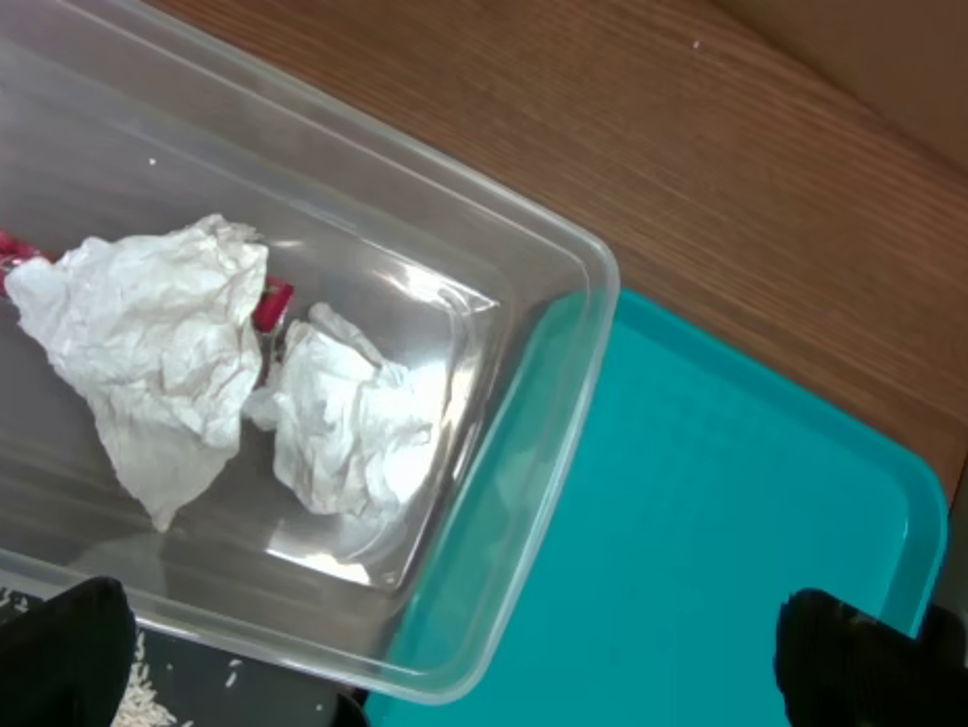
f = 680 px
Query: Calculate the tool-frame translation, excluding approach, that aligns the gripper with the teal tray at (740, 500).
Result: right by 16.8 cm and down by 17.0 cm
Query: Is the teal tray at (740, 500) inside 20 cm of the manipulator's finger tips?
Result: no
